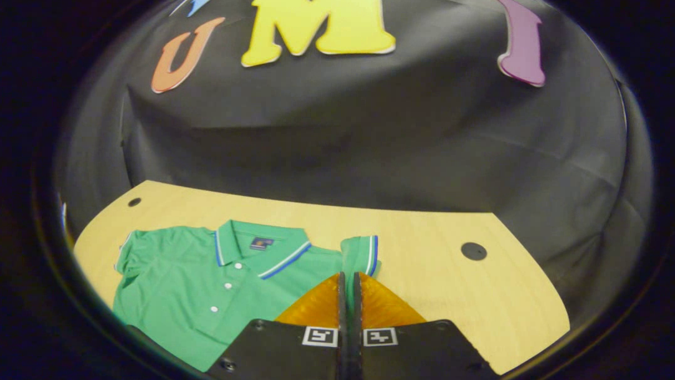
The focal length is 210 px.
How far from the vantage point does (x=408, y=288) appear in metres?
0.231

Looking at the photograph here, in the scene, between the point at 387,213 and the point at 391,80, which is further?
the point at 387,213

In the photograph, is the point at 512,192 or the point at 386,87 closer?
the point at 386,87

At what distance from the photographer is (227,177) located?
493mm

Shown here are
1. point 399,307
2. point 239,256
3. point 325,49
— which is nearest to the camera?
point 399,307

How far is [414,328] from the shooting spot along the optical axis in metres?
0.061

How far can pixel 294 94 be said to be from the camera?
1.131 feet

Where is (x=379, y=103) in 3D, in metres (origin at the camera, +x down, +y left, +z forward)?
(-0.178, -0.074, 0.324)

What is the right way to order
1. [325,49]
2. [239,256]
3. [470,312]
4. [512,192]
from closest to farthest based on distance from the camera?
[470,312]
[239,256]
[325,49]
[512,192]

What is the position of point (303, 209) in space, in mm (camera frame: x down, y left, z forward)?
(48, 72, 419)

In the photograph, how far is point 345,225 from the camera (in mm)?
371

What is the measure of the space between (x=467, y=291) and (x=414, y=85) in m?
0.391

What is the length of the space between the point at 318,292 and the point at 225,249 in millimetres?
234

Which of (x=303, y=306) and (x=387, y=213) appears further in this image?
(x=387, y=213)

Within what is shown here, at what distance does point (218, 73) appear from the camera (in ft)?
1.132

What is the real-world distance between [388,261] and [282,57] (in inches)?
18.66

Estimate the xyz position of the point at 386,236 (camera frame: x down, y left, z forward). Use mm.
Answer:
(95, -85, 338)

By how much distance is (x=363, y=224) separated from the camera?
1.223 feet

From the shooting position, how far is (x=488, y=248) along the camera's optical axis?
0.934 feet

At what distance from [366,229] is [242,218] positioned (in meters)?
0.251

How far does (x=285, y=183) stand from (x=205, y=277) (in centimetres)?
30.8

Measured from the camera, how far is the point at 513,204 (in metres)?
0.351

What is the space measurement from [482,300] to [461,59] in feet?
1.479
